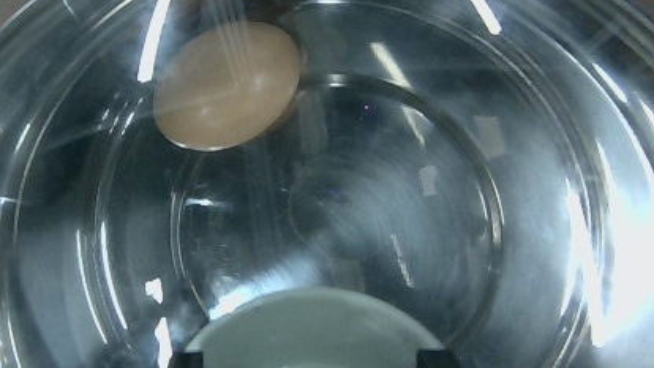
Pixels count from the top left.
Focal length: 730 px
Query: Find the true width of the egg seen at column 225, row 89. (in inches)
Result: The egg seen at column 225, row 89: about 2.3 in.
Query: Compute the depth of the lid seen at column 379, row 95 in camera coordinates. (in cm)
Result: Close to 28.0 cm.
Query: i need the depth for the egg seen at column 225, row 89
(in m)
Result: Looks like 0.269 m.
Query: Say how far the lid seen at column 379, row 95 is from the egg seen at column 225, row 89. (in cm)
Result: It comes to 6.0 cm.
